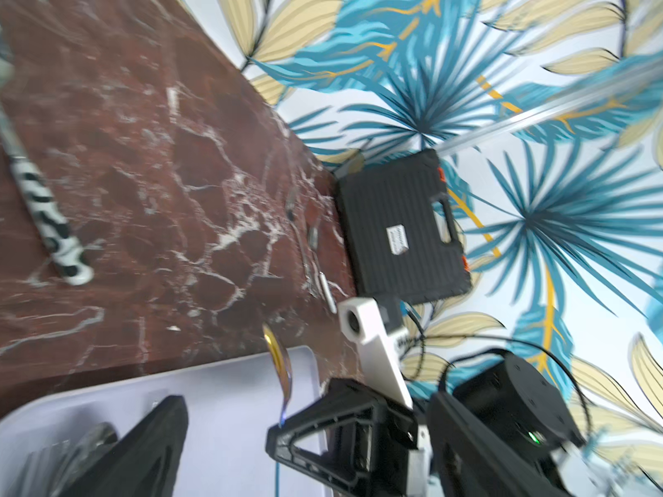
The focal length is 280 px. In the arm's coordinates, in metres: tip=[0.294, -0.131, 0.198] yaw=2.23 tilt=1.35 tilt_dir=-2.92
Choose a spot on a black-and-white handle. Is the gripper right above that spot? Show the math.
Black-and-white handle: at (65, 249)
Where the gripper would land: (38, 427)
Error right in the picture: about -0.035 m (as if seen from straight overhead; perspective puts the point's pixel right of the landing spot)
Error up in the picture: about 0.094 m
Picture right, in the arm's axes = (cos(yaw), sin(yaw)) = (cos(2.23), sin(2.23)) = (-0.612, 0.790)
Picture up, in the arm's axes = (-sin(yaw), cos(yaw)) = (-0.790, -0.612)
Move = error right * picture right + error up * picture up = -0.035 * (-0.612, 0.790) + 0.094 * (-0.790, -0.612) = (-0.053, -0.085) m
Target = tip + move = (0.294, -0.131) + (-0.053, -0.085) = (0.241, -0.216) m
Length of the move = sqrt((-0.053)^2 + (-0.085)^2) = 0.100 m
Lined up (within 0.02 m)? 0.100 >= 0.02, so no
